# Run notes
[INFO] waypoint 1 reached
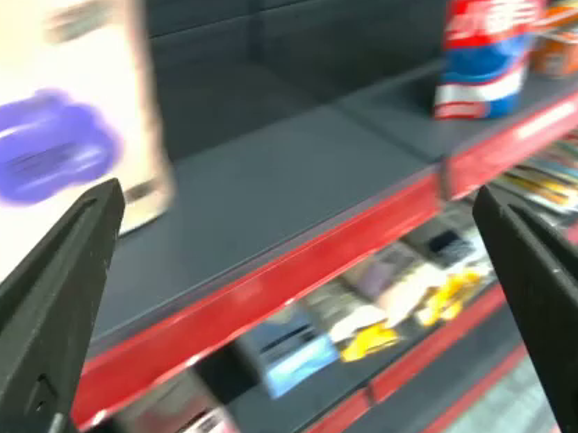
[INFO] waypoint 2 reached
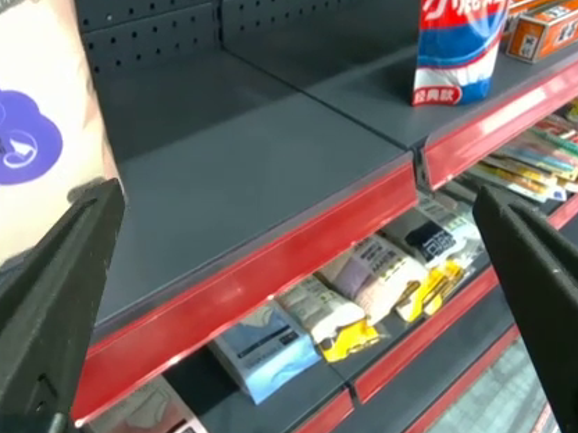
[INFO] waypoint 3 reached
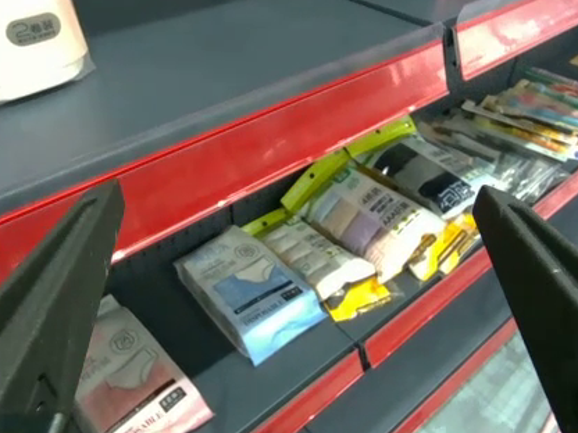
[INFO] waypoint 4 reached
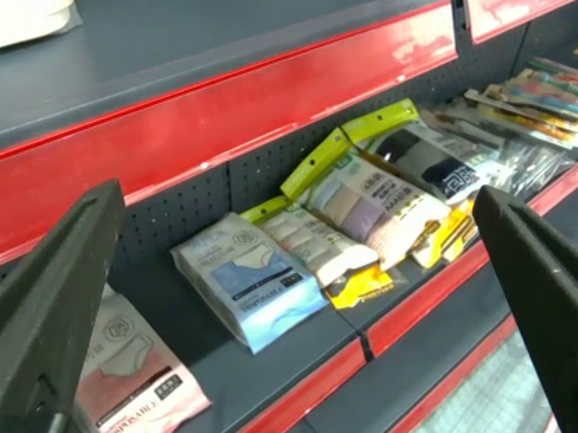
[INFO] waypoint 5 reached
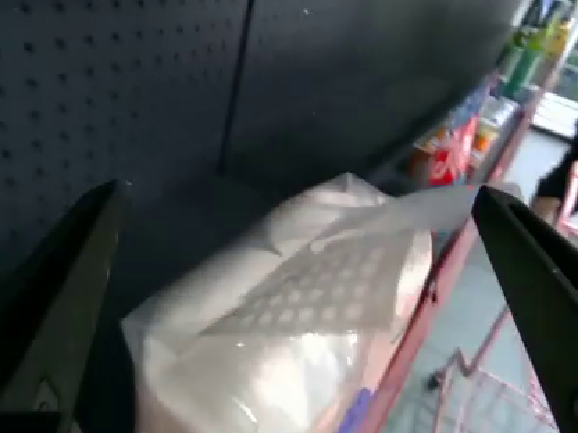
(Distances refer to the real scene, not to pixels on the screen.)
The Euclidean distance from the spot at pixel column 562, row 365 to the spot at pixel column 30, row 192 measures 0.40 meters.
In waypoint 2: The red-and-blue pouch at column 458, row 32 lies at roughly 0.42 meters from the camera.
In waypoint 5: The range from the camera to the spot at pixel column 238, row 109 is 0.58 meters.
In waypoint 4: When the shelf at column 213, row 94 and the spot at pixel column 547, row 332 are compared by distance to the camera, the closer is the spot at pixel column 547, row 332.
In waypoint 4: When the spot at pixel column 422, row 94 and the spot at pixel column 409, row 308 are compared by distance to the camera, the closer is the spot at pixel column 409, row 308.
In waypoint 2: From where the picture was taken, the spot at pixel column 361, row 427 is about 1.03 meters away.
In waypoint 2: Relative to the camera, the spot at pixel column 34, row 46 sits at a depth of 0.24 meters.
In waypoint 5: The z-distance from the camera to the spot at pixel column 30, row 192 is 0.38 meters.
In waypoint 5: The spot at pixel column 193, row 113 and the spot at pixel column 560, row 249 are 0.46 meters apart.
